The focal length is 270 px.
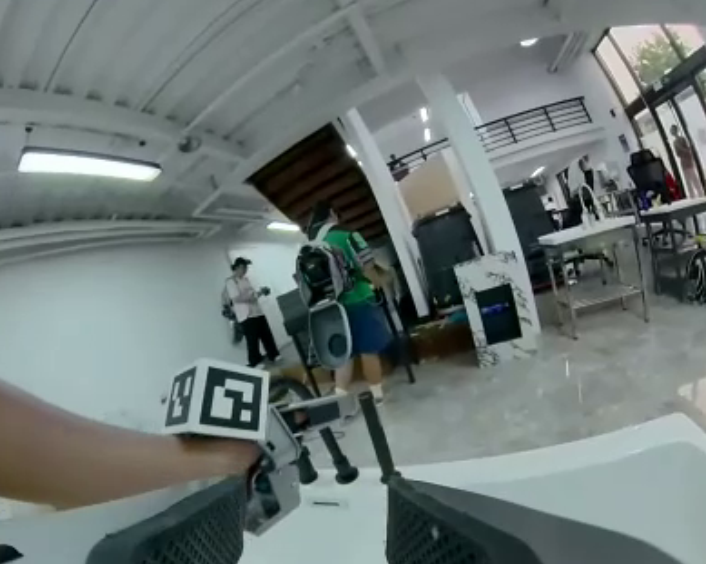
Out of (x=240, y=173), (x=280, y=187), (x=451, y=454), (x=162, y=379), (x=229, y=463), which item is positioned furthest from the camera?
(x=280, y=187)

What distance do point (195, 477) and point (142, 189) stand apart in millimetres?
3485

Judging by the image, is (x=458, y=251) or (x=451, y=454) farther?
(x=458, y=251)

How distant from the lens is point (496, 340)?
79.61 inches

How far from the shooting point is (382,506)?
1.363 ft

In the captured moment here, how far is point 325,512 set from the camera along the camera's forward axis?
431 mm

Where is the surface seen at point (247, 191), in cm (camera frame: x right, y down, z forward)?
(-136.9, -126.9, 355.9)

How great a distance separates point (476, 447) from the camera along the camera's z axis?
1.212 meters

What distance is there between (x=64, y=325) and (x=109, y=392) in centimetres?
82.4

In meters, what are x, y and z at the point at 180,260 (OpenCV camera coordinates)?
(-2.406, -0.407, 3.479)

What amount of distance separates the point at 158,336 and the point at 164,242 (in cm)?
139.2

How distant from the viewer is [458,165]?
3674 millimetres

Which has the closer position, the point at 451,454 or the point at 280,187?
the point at 451,454

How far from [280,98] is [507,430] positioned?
10.503 feet

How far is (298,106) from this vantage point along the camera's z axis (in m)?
2.696

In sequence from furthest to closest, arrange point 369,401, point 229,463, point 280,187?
point 280,187, point 369,401, point 229,463

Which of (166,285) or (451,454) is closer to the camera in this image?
(451,454)

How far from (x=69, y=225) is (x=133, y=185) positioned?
808 millimetres

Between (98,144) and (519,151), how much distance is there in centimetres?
894.2

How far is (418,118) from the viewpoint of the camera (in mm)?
6319

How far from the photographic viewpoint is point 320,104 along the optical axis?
2.682 metres

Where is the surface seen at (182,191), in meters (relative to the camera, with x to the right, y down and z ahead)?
(-2.062, -1.233, 3.068)

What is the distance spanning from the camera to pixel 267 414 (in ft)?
0.680
